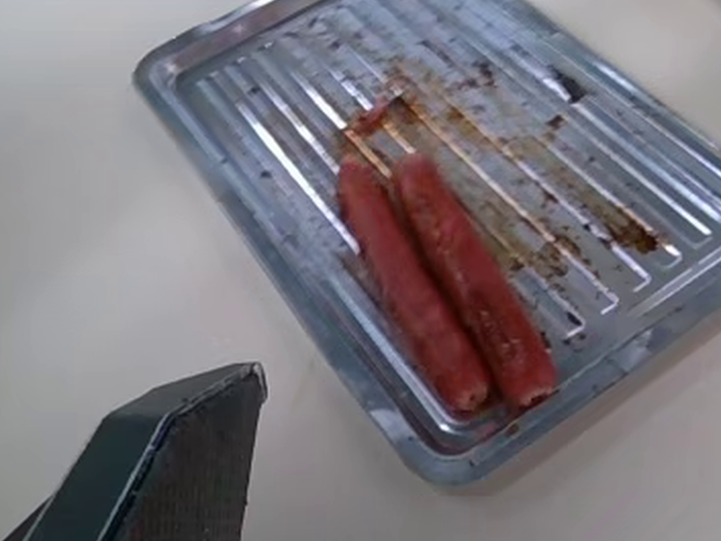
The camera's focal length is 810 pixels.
Input: From the camera, how far is the point at (623, 327)? Report lengths in cm. Format: JSON
Output: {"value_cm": 22.9}
Input: How far does the camera sit from the point at (544, 511)? Report lengths in cm. Format: JSON
Output: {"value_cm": 20.2}
Input: The point at (150, 537) closer than the point at (352, 278)? Format: JSON
Output: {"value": true}
Input: Q: distance between the point at (352, 278) and the point at (250, 9)? Report lengths in cm. Format: JSON
Output: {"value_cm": 15.3}
Input: Can you estimate how far the point at (297, 184) is from the point at (450, 419)? Report lengths in cm. Format: JSON
Output: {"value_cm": 11.0}
